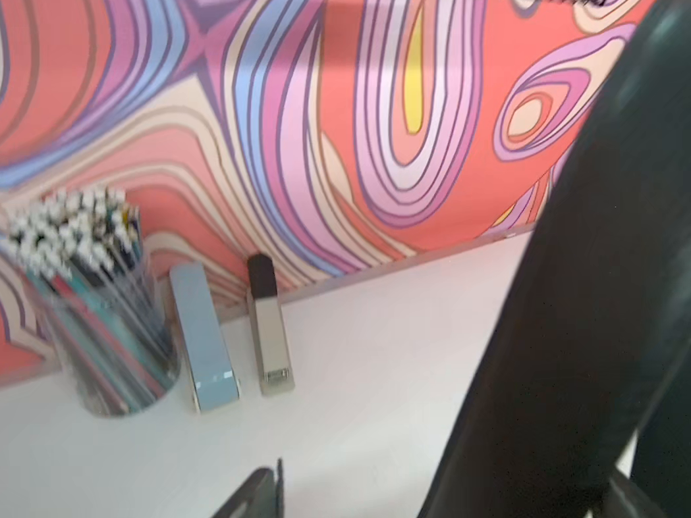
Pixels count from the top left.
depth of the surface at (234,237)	54 cm
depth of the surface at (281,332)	49 cm
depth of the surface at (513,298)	8 cm
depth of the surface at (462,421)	9 cm
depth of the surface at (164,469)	43 cm
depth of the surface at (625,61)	6 cm
